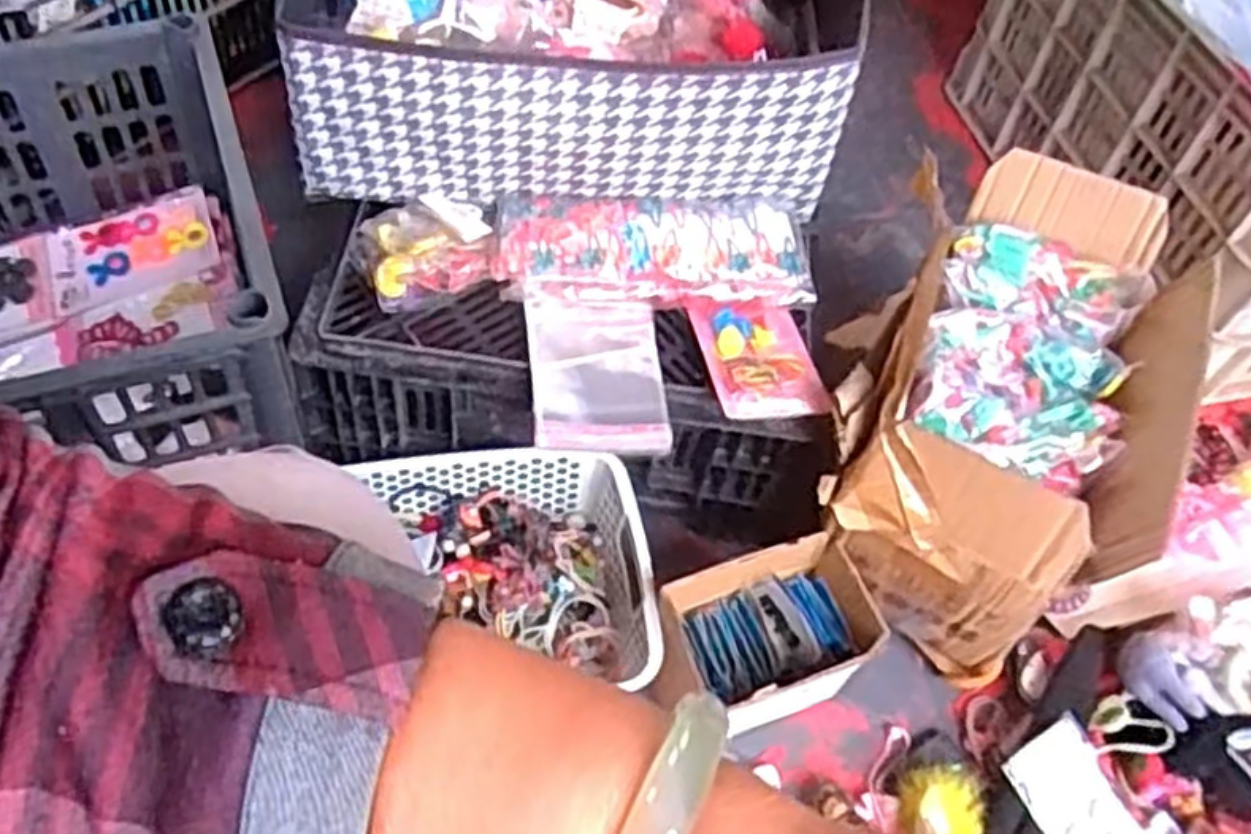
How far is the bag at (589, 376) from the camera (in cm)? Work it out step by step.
Edge pixels: (598, 296), (598, 451)
Actual size ≈ 11.1 cm
Size in pixels = 451 − 296 = 155 px
Focal length ≈ 1040 px
Depth = focal length × actual size ÷ size in pixels = 1040 × 11.1 ÷ 155 = 74.5 cm
